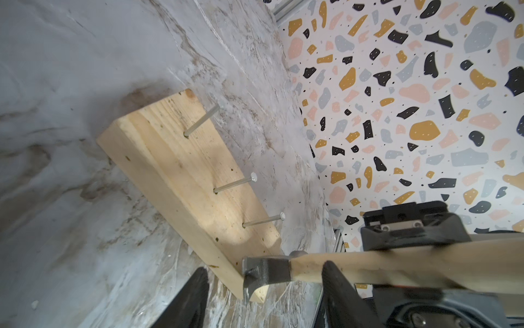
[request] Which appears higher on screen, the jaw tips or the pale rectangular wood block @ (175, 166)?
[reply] The pale rectangular wood block @ (175, 166).
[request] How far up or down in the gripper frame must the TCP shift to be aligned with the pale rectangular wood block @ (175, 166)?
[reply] Up: 27 millimetres.
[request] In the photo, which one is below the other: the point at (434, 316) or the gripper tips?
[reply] The point at (434, 316).
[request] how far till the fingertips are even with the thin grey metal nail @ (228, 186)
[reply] About 71 millimetres.
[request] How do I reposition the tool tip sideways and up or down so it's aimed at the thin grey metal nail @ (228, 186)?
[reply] Left: 26 millimetres, up: 7 millimetres.
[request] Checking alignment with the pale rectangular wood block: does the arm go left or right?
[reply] Left.
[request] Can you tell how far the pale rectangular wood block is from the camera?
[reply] About 141 millimetres.
